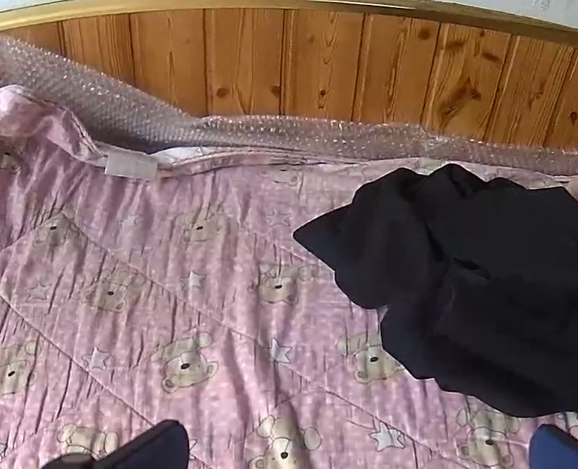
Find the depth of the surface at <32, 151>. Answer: It's about 57.0 cm away.
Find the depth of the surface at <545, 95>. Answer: It's about 61.4 cm away.
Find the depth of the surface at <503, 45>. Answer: It's about 57.5 cm away.
